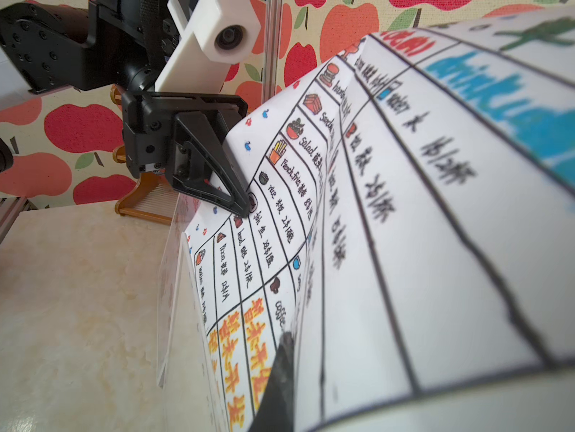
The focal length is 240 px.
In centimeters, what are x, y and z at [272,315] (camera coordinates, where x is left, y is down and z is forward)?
(0.9, 5.5, 14.5)

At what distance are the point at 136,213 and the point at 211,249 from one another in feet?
2.07

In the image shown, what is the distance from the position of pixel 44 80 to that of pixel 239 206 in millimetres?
196

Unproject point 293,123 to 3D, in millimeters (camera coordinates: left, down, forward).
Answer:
(-4, -56, 153)

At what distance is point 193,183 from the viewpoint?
0.19 metres

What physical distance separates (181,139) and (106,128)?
0.73 m

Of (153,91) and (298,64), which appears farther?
(298,64)

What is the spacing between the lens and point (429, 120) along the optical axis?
2.42 inches

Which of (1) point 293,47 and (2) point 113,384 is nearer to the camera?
(2) point 113,384

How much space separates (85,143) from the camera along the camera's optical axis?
714mm

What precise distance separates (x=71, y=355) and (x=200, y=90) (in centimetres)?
49.5

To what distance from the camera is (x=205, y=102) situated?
19.7 cm

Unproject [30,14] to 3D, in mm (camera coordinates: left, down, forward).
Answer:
(192, -140, 178)

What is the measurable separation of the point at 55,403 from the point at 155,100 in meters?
0.47

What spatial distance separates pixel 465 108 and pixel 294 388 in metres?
0.08

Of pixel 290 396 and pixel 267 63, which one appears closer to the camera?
pixel 290 396

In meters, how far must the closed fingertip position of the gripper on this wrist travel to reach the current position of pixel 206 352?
0.12

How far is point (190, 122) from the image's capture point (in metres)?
0.17

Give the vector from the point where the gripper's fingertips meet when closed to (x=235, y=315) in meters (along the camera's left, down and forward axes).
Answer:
(0.038, 0.015, 0.071)

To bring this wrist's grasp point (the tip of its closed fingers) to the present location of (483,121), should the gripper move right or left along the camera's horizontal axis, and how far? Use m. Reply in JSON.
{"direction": "right", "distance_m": 0.043}

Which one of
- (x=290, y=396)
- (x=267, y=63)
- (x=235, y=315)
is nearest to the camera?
(x=290, y=396)

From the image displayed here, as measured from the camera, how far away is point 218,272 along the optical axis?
0.627 feet

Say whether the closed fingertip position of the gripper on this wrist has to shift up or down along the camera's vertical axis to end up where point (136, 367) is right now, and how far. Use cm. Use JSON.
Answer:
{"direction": "down", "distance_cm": 19.4}

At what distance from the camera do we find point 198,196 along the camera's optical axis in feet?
0.64

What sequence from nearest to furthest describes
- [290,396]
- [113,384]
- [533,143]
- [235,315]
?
[533,143], [290,396], [235,315], [113,384]

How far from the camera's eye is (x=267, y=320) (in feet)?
0.48

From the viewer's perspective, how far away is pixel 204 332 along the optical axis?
18.9 centimetres
